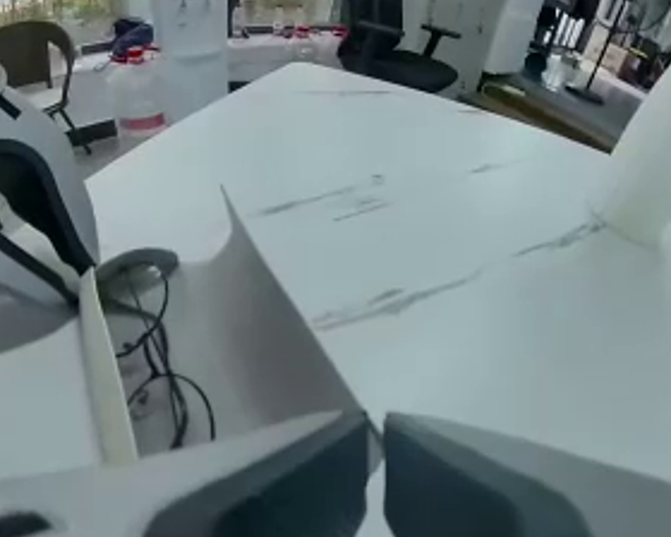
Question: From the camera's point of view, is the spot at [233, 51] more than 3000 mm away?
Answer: no

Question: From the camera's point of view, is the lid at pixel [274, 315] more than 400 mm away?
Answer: no

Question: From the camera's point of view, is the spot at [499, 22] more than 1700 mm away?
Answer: yes

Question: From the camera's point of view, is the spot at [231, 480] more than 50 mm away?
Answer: yes

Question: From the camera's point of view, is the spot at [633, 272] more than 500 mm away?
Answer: no

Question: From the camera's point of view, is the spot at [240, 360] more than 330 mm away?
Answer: no

